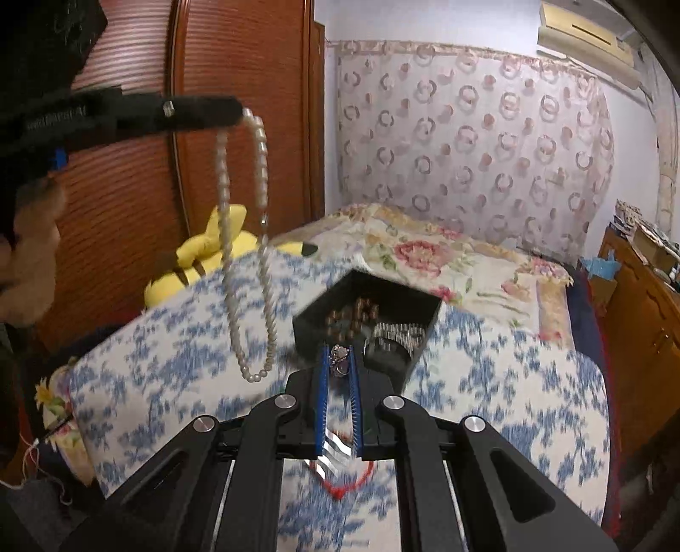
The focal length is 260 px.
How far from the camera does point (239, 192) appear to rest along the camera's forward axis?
3.183 ft

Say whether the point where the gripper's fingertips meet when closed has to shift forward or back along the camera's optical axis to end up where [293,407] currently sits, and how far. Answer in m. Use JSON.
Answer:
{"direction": "back", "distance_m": 0.053}

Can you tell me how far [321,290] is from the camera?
1.336 feet

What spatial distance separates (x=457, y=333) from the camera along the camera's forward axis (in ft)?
1.058

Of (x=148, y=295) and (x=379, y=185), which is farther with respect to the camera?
(x=379, y=185)

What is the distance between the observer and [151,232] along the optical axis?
0.719 m

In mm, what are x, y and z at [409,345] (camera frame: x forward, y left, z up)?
(292, -82, -69)

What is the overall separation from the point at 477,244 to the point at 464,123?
103.9cm

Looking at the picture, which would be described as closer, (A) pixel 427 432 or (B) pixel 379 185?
(A) pixel 427 432

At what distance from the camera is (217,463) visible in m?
0.055

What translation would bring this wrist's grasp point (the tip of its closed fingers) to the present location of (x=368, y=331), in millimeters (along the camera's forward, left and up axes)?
(187, -35, -19)

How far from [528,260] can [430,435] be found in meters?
1.379

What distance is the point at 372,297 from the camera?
0.353 metres

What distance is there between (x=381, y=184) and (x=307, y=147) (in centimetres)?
102.4

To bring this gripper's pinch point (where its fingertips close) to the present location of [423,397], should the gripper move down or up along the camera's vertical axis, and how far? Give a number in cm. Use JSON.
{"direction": "down", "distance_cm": 8.0}

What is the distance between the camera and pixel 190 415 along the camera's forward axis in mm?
218

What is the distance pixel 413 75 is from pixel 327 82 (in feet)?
2.497

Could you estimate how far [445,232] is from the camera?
130.3cm

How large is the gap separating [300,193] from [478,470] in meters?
1.391

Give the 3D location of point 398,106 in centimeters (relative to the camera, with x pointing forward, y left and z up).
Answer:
(165.7, -47.0, 141.0)

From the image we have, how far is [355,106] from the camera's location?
181.4cm

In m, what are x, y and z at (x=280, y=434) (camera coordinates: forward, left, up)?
(0.068, 0.017, -0.044)

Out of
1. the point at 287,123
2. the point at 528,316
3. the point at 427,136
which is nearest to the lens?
the point at 528,316

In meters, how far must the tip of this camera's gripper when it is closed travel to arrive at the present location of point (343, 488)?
0.138

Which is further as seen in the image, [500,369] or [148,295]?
[148,295]

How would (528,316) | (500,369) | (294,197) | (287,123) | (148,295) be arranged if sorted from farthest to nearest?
(294,197) > (287,123) > (528,316) > (148,295) > (500,369)

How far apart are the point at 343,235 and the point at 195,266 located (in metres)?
0.709
